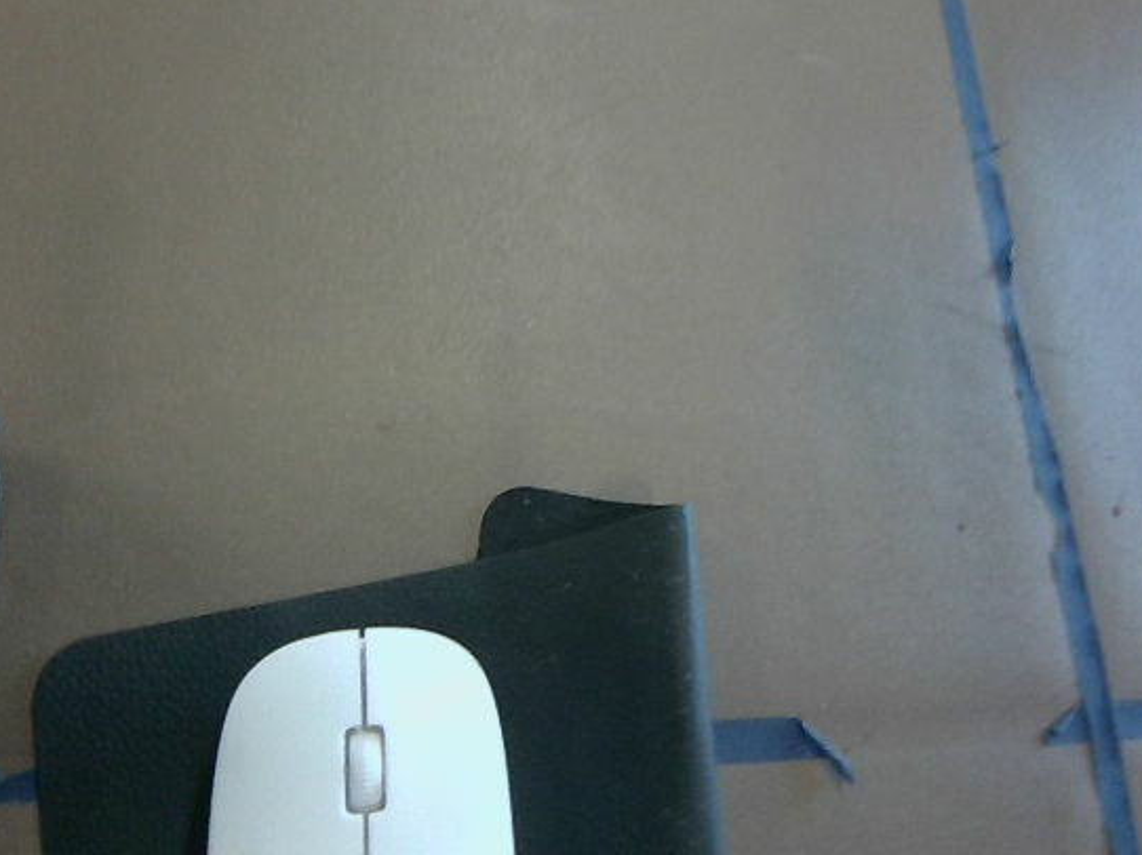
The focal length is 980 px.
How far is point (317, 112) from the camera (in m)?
0.27
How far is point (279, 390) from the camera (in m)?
0.24
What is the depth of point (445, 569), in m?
0.23
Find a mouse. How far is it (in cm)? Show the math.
Pixel: (361, 744)
Edge pixels: (220, 740), (502, 740)
Apparent size = 502 - 220 = 282 px
True size ~ 5.5 cm
Distance = focal length * true size / apparent size = 980 * 5.5 / 282 = 19.1 cm
